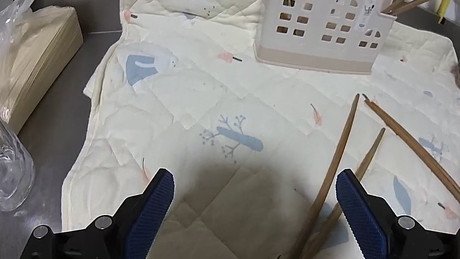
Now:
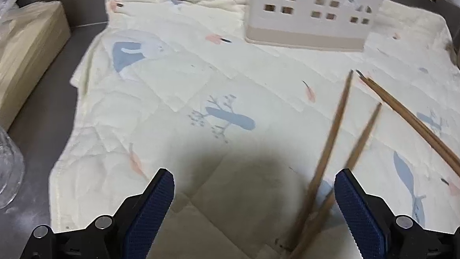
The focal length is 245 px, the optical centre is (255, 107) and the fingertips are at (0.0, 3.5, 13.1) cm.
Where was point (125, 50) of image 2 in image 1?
[138, 64]
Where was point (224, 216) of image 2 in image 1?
[231, 233]
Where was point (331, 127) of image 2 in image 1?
[335, 150]
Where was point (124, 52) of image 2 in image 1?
[137, 65]
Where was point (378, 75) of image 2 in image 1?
[383, 99]
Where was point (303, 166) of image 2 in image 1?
[306, 189]
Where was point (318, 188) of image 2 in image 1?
[320, 210]
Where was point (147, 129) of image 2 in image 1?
[159, 145]
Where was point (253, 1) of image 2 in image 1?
[266, 22]
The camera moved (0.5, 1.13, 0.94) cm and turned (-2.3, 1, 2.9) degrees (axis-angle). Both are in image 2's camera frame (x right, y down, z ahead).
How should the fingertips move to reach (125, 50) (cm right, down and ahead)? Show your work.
Same point in image 1: (138, 64)
Lens distortion: too large to triangulate
Depth by eye ≈ 25.3 cm
Right of the camera ≈ -15.3 cm
Down from the camera ≈ -6.7 cm
Offset = (right, down, depth) − fingertips = (-15.3, -6.7, 25.3) − (0.0, 3.5, 13.1) = (-15.3, -10.2, 12.2) cm
Would closing now pinch that exact spot? no
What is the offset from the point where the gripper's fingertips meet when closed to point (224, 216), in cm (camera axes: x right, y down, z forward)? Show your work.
Same point in image 1: (231, 233)
Lens distortion: too large to triangulate
Depth by eye ≈ 15.7 cm
Right of the camera ≈ -2.1 cm
Down from the camera ≈ 7.5 cm
Offset = (right, down, depth) − fingertips = (-2.1, 7.5, 15.7) − (0.0, 3.5, 13.1) = (-2.1, 4.0, 2.6) cm
Would closing now pinch that exact spot? no
